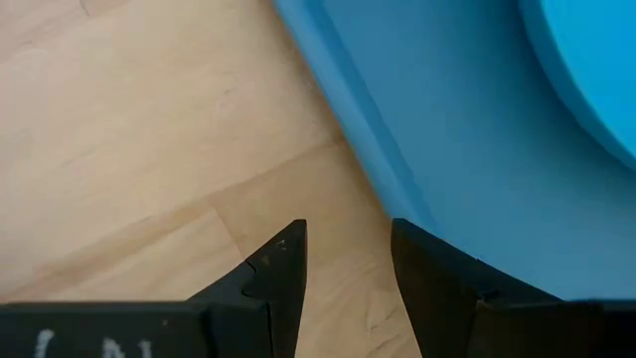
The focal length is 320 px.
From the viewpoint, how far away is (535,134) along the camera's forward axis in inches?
5.62

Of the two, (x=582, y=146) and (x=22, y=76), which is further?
(x=582, y=146)

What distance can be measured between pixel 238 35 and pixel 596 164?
170 mm

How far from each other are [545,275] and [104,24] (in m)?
0.219

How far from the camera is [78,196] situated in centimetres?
12.7

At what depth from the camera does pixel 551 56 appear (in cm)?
12.1

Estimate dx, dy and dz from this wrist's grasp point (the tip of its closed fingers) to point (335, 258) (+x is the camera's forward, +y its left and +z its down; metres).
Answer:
(0.032, 0.004, 0.014)

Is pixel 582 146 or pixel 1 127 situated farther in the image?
pixel 582 146

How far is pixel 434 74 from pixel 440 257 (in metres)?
0.091

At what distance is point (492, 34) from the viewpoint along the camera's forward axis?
0.453ft

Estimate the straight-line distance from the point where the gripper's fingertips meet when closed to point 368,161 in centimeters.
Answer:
3.7

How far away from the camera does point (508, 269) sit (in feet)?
0.478

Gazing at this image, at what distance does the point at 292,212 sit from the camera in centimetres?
13.7

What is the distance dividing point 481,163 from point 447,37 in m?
0.057

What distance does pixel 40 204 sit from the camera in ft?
0.412

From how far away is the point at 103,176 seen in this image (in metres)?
0.128

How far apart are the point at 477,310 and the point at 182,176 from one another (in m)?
0.117

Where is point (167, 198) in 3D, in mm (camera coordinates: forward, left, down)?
(132, 63, 7)

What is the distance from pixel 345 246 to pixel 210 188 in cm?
6.3

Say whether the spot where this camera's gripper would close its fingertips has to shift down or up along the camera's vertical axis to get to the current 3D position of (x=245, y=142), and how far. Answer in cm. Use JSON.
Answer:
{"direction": "up", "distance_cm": 3.6}

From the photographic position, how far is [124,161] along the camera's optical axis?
12.9cm

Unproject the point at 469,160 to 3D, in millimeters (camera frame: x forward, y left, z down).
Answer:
(141, -66, -9)

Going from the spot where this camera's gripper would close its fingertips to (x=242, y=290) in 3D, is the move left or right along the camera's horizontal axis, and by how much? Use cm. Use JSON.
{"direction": "left", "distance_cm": 2.5}

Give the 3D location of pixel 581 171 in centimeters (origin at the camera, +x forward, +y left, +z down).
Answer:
(14.5, -11.9, -0.5)
